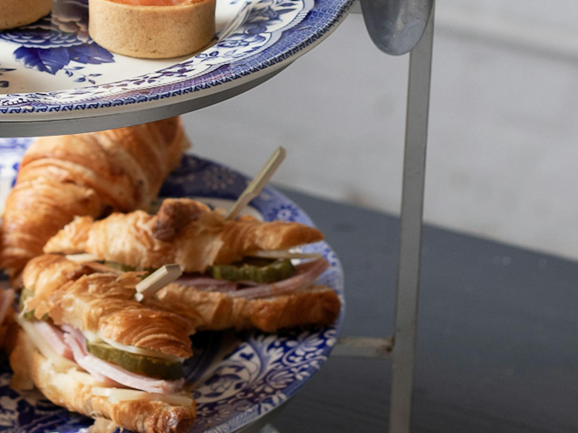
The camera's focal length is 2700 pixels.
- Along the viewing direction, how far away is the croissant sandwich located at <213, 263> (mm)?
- around 1042 millimeters
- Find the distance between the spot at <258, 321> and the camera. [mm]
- around 1031 millimeters
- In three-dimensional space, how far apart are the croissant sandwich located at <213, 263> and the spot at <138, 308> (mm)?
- around 71 millimeters
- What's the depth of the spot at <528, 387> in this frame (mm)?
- around 1129 millimeters
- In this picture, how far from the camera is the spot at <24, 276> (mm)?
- around 1013 millimeters
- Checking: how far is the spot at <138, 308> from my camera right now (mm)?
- around 979 millimeters
